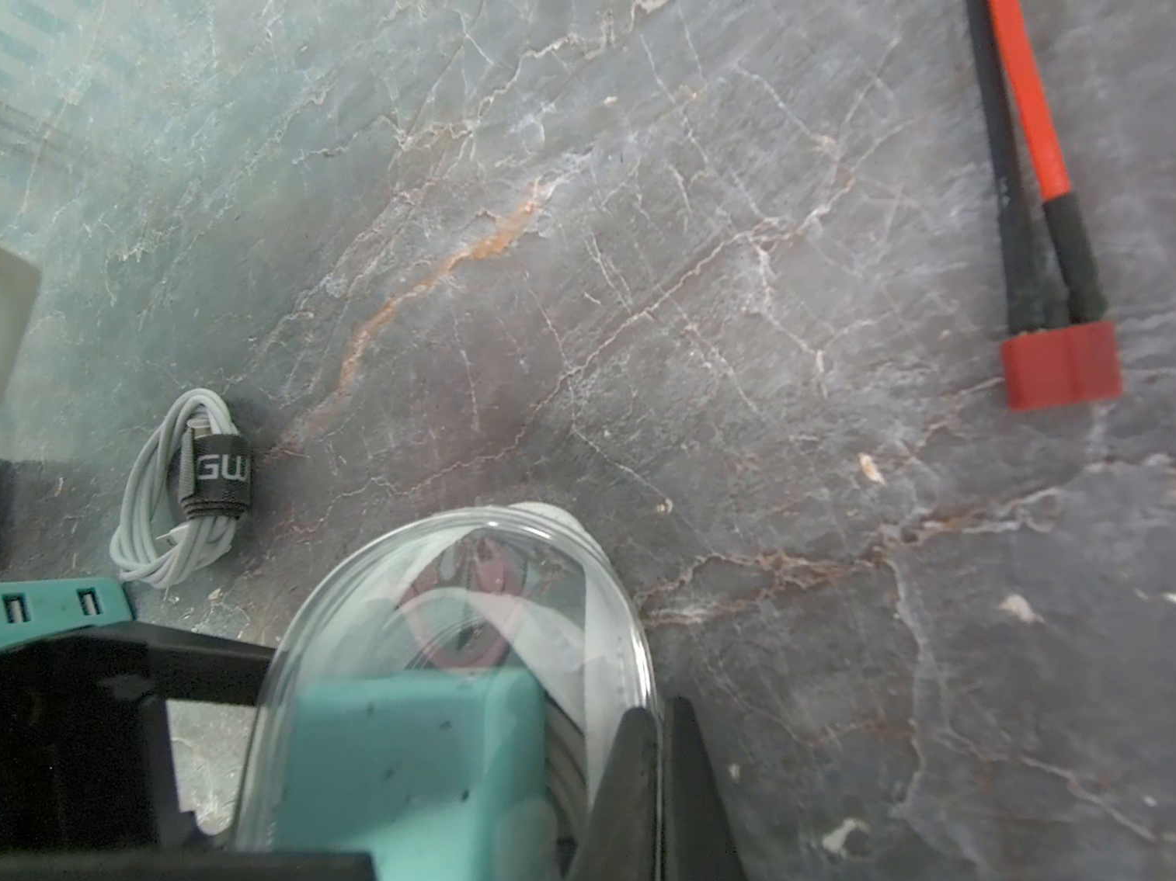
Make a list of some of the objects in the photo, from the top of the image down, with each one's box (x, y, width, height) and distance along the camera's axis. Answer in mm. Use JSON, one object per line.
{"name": "red cable connector", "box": [1001, 321, 122, 90], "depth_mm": 77}
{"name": "white coiled cable", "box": [110, 388, 132, 200], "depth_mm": 164}

